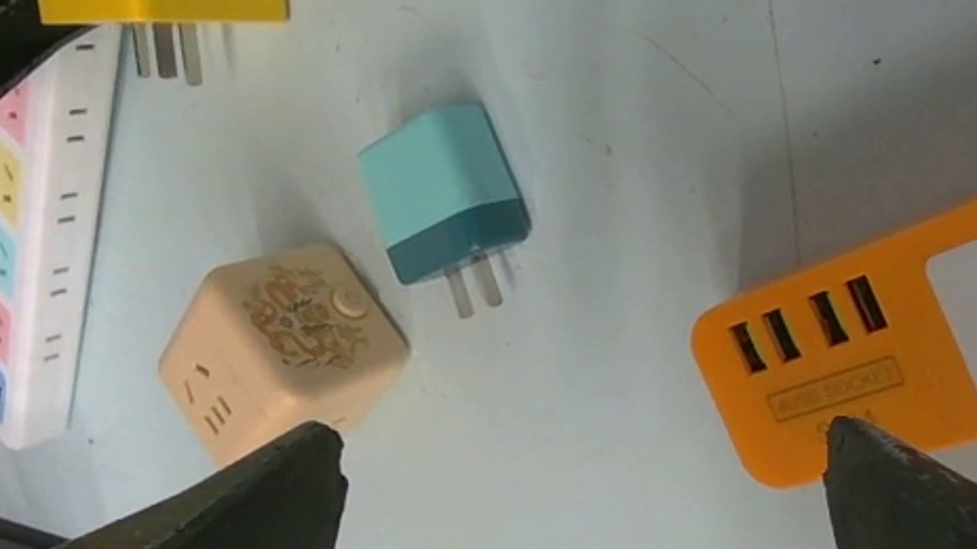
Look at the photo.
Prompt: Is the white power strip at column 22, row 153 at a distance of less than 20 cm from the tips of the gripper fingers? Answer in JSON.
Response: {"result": false}

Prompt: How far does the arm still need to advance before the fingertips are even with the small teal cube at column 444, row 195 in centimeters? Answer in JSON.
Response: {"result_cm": 11.9}

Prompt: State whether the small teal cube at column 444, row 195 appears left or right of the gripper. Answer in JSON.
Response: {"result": "left"}

